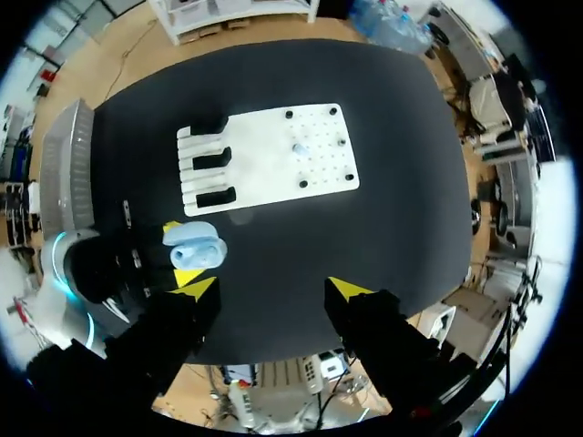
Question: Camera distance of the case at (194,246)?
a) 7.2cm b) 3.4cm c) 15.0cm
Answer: c

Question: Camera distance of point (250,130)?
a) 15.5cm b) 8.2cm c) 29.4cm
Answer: c

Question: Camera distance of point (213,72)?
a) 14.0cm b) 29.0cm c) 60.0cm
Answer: b

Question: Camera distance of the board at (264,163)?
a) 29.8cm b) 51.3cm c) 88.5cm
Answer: a

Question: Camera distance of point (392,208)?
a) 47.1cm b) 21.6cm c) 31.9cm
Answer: c

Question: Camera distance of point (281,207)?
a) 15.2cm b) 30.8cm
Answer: b

